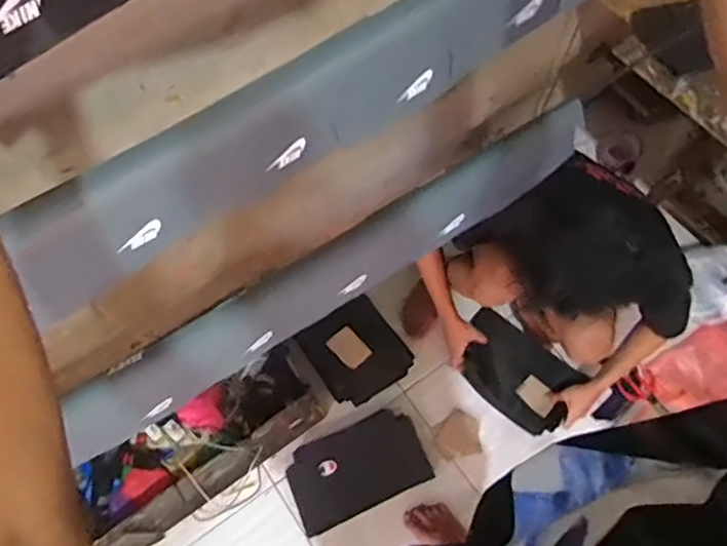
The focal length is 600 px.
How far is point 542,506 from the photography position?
1.489 feet

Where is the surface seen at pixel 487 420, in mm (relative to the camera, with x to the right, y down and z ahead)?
(294, 350, 1430)

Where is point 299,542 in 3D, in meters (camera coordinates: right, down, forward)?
(-0.143, 0.601, 1.343)

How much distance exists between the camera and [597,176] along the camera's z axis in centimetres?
112.3

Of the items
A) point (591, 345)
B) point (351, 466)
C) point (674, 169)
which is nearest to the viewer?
point (591, 345)

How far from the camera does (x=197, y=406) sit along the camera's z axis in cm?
134.2

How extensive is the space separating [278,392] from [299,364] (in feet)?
0.271

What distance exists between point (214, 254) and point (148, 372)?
481mm

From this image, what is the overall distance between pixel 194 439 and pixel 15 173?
2.508 feet

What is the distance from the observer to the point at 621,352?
1.410m

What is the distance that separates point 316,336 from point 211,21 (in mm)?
835

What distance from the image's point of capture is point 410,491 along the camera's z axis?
4.546 ft

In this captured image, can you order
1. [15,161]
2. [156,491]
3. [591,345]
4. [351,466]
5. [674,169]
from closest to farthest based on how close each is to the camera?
[15,161]
[591,345]
[156,491]
[351,466]
[674,169]

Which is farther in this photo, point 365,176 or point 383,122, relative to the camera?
point 365,176

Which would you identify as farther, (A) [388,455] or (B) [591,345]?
(A) [388,455]

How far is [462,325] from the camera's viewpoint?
4.603 ft

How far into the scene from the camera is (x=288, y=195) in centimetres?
127.2

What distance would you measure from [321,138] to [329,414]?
0.794 m

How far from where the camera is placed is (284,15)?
0.804 m

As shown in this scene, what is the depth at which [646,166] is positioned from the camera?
1.565 meters

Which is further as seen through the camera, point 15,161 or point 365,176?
point 365,176

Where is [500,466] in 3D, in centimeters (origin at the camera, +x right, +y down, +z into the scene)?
(31.8, 44.9, 139.6)

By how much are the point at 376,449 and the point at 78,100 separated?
988 mm
